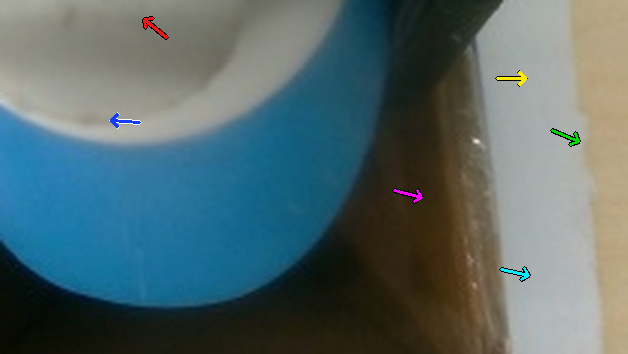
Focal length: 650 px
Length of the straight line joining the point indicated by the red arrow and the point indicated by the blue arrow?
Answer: The segment joining the point indicated by the red arrow and the point indicated by the blue arrow has a length of 0.4 inches.
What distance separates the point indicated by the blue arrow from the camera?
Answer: From the viewpoint of this photo, the point indicated by the blue arrow is 2.3 inches away.
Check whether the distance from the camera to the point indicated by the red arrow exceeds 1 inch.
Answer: Yes.
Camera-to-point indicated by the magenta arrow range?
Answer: The scene depth at the point indicated by the magenta arrow is 4.2 inches.
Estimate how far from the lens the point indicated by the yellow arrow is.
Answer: The image puts the point indicated by the yellow arrow at a depth of 11.4 inches.
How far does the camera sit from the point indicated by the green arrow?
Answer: Relative to the camera, the point indicated by the green arrow sits at a depth of 11.7 inches.
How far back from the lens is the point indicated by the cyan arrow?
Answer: From the viewpoint of this photo, the point indicated by the cyan arrow is 11.4 inches away.
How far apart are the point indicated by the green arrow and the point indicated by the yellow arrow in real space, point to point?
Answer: As the crow flies, the point indicated by the green arrow to the point indicated by the yellow arrow is 1.5 inches.
